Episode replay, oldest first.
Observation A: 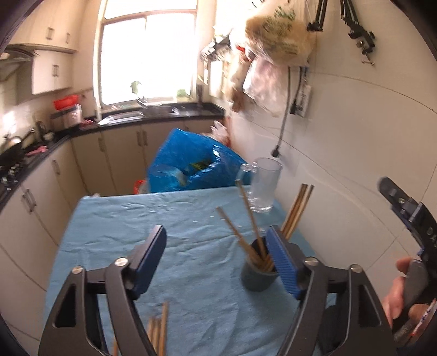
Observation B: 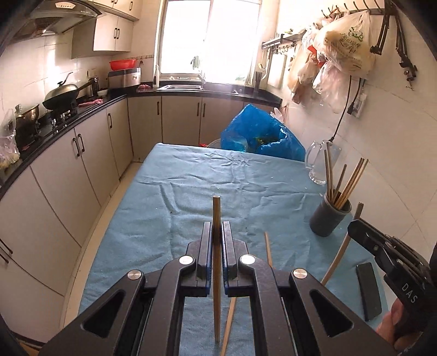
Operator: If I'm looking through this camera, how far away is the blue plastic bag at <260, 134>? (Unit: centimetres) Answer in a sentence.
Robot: That's 87.3 centimetres.
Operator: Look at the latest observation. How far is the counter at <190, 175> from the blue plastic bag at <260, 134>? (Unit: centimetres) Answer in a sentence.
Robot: My estimate is 55.2 centimetres.
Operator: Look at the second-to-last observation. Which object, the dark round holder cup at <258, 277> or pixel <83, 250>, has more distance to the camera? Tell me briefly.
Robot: Pixel <83, 250>, I'd say.
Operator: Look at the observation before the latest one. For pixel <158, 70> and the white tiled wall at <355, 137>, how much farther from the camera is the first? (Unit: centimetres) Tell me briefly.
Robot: Approximately 116.7 centimetres.
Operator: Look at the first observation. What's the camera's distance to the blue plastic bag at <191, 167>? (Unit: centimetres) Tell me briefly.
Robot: Approximately 83.0 centimetres.
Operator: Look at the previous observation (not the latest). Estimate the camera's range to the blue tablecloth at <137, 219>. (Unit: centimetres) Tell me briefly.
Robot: Looks like 43.6 centimetres.
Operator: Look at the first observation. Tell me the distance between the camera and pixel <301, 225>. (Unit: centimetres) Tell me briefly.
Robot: 57.5 centimetres from the camera.
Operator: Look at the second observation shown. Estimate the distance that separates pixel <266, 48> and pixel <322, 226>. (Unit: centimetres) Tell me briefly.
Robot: About 185.6 centimetres.
